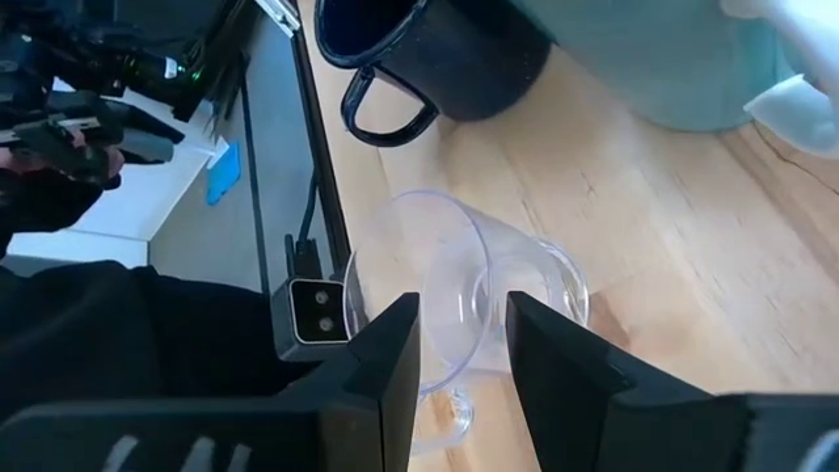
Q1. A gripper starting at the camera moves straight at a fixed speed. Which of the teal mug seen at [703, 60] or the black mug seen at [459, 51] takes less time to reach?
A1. the teal mug

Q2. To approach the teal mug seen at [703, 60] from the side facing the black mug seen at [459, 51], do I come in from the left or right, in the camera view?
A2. left

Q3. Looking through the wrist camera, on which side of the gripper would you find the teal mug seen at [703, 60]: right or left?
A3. right

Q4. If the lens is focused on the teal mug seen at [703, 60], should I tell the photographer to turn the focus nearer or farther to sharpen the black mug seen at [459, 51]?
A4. farther

